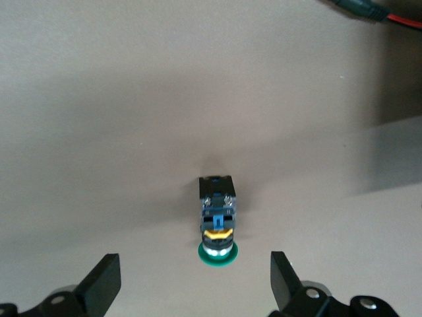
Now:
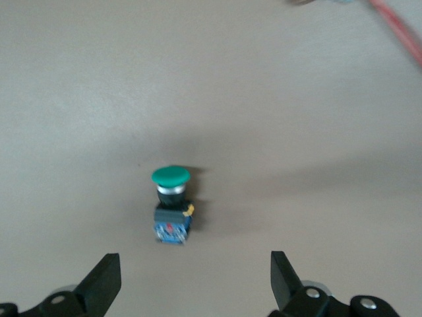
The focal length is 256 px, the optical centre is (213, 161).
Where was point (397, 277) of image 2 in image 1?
[193, 179]
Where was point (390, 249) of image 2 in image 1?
[179, 147]
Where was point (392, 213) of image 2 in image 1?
[173, 100]
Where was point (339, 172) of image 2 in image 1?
[92, 41]
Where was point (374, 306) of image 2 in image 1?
on the gripper
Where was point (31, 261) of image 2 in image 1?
out of view
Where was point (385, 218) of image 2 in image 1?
[166, 107]
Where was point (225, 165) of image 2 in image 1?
out of view
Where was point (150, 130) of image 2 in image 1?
out of view
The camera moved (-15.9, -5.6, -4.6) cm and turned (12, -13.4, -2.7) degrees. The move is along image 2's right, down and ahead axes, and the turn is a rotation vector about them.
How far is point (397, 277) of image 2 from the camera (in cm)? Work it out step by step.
Match in image 1: (193, 179)
Lens distortion: small
Corrected for the turn = (193, 179) rotated by (-12, 13.4, 2.7) degrees = (252, 236)
Disparity in x = 252 - 397 = -145 px
Pixels from centre = 252 - 213 = 39 px
Depth = (focal length · move right - pixels from centre · move ahead) / disparity = (256 · (-15.9) - 39 · (-4.6)) / (-145) = (-4070.4 - (-179.4)) / (-145) = -3891 / (-145) = 26.8 cm
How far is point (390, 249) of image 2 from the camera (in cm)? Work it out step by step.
Match in image 1: (179, 147)
Lens distortion: small
Corrected for the turn = (179, 147) rotated by (-12, 13.4, 2.7) degrees = (239, 201)
Disparity in x = 239 - 390 = -151 px
Pixels from centre = 239 - 213 = 26 px
Depth = (focal length · move right - pixels from centre · move ahead) / disparity = (256 · (-15.9) - 26 · (-4.6)) / (-151) = (-4070.4 - (-119.6)) / (-151) = -3950.8 / (-151) = 26.2 cm
